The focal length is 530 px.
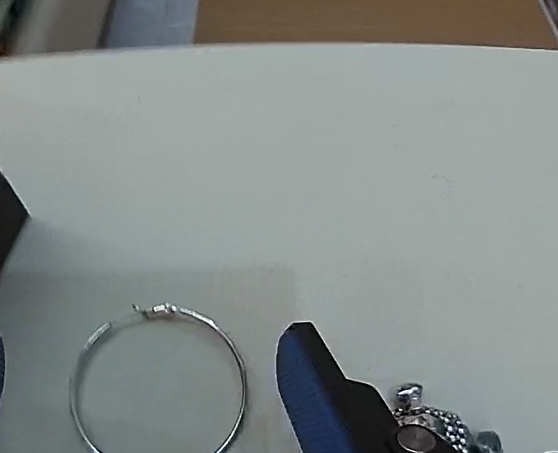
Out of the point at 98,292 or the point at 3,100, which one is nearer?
the point at 98,292

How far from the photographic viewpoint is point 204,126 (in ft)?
0.61

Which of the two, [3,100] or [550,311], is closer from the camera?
[550,311]

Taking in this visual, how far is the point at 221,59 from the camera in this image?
200mm

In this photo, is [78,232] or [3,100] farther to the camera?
[3,100]

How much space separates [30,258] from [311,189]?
0.09 meters

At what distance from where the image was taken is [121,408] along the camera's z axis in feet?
0.46

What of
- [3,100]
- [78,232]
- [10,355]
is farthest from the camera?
[3,100]

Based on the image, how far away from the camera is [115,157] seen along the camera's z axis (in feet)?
0.58

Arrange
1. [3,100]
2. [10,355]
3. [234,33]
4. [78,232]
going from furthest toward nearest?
[234,33]
[3,100]
[78,232]
[10,355]

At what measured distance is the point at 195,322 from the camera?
0.503 ft

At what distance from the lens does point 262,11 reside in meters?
0.85

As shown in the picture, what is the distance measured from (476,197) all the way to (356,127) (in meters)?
0.05

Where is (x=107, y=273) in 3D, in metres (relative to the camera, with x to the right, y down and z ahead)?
(-0.052, 0.015, 0.158)

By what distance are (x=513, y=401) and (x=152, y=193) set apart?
134 mm

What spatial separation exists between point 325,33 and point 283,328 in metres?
0.76

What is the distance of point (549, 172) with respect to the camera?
0.18m

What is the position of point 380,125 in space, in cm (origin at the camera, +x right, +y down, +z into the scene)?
(3.8, -3.5, 18.8)

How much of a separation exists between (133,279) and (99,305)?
1.3 centimetres

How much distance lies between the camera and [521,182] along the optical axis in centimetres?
18.0

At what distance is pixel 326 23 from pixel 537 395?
789 mm

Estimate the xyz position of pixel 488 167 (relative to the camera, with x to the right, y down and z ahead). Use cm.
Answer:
(7.7, -2.0, 18.2)

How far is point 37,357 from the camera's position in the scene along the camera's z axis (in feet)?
0.47
